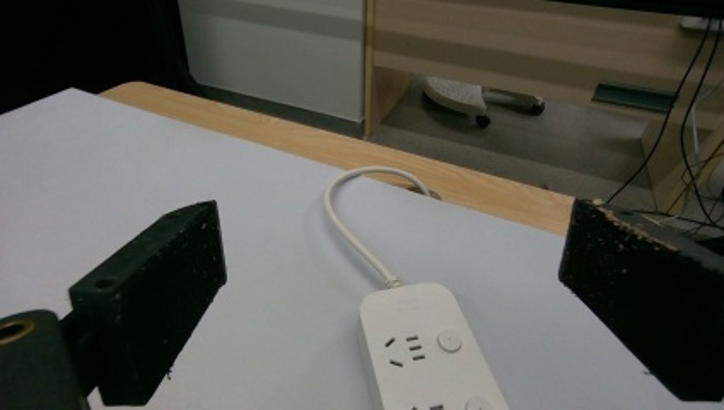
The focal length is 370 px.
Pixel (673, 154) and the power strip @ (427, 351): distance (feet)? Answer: 5.1 feet
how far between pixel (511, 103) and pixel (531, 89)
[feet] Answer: 2.4 feet
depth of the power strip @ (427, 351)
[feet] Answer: 0.7 feet
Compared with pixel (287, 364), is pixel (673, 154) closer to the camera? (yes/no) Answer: no
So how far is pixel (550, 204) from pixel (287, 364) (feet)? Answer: 1.1 feet
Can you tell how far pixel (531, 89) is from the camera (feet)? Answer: 4.3 feet
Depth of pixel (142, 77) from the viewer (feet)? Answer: 4.7 feet
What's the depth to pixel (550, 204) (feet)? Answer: 1.4 feet
